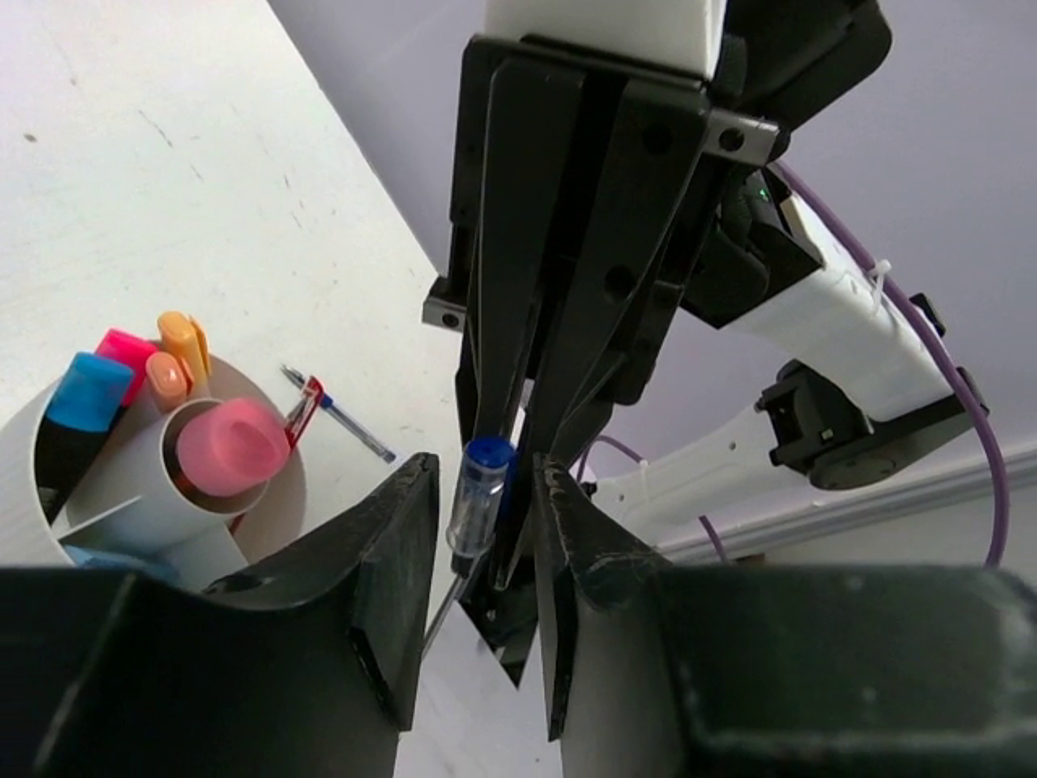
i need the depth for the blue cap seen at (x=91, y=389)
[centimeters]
28.9 cm

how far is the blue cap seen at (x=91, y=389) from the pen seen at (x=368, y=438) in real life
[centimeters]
31.2 cm

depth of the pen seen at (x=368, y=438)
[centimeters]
59.2 cm

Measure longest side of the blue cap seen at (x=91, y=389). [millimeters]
36 mm

